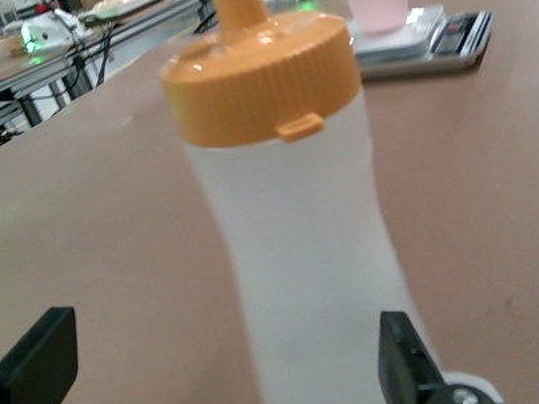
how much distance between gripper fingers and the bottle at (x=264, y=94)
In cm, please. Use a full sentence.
The gap from the gripper tips to the bottle at (x=264, y=94) is around 8 centimetres.
